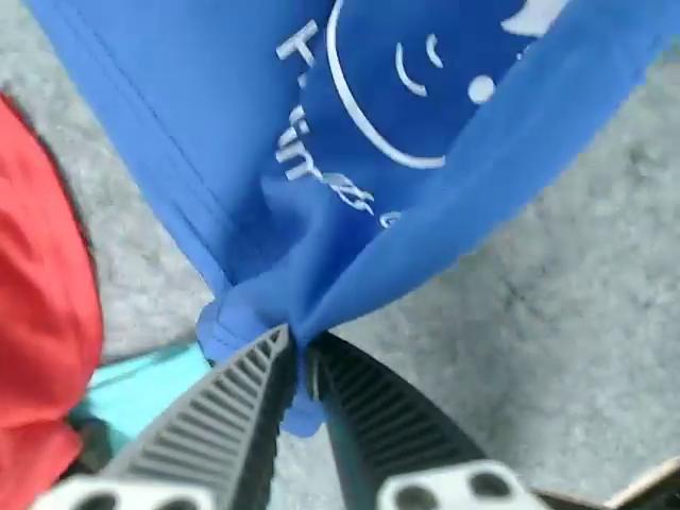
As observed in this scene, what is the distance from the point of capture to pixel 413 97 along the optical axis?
0.19 metres

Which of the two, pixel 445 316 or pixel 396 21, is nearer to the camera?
pixel 396 21

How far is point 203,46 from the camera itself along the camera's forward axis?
7.89 inches

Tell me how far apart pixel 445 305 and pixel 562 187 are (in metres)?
0.07

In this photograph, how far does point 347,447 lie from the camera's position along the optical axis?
0.299 feet

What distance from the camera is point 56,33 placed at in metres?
0.20

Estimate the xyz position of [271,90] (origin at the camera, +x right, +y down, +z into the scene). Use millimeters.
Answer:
(-27, -67, 196)

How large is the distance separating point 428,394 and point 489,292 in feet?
0.20

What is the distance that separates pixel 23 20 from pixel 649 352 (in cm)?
32.2

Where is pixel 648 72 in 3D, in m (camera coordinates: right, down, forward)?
(0.129, -0.076, 0.200)

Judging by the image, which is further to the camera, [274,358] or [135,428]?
[135,428]

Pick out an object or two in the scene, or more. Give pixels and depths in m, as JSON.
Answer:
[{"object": "blue shirt", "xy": [351, 159], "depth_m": 0.198}]

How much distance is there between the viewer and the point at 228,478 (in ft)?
0.25

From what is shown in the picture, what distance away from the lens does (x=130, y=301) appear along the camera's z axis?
0.767 feet

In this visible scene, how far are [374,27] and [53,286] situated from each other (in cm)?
17.7

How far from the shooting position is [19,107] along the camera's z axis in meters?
0.21

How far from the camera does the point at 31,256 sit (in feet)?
0.69
